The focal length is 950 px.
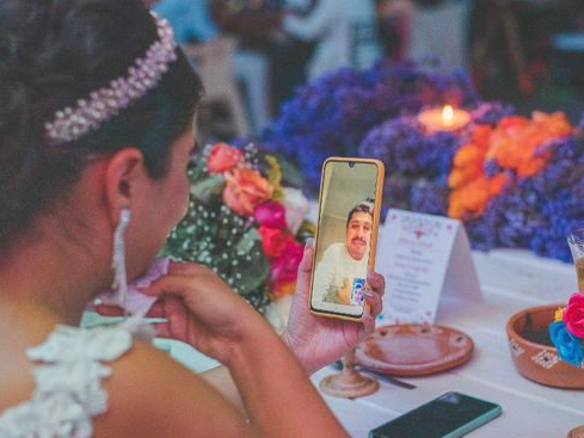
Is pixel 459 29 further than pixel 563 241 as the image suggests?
Yes

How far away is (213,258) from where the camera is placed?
75.8 inches

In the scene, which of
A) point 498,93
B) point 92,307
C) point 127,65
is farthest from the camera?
point 498,93

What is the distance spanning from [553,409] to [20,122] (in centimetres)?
100

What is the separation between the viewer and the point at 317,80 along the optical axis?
2887 mm

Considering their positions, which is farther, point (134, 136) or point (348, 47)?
point (348, 47)

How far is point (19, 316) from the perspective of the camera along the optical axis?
105 cm

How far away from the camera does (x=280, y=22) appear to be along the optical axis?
730cm

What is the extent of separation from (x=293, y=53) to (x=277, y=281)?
221 inches

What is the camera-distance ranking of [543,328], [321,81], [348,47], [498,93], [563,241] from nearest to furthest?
[543,328], [563,241], [321,81], [348,47], [498,93]

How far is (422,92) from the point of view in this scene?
2.84 m

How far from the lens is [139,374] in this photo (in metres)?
0.97

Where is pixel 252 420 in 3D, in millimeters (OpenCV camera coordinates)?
(-51, 260, 1230)

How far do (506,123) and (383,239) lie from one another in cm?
65

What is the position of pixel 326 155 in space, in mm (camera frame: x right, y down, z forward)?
(102, -185, 2787)

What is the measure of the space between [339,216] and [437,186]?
3.50ft

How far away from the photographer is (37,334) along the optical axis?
1029 mm

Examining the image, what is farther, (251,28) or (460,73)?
(251,28)

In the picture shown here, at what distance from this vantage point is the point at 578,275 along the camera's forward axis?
1439mm

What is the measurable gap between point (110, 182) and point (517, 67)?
846cm

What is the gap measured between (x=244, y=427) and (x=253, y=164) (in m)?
1.14

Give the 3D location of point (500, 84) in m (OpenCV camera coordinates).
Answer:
(2.05, -1.33, 9.31)

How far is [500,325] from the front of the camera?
1937mm
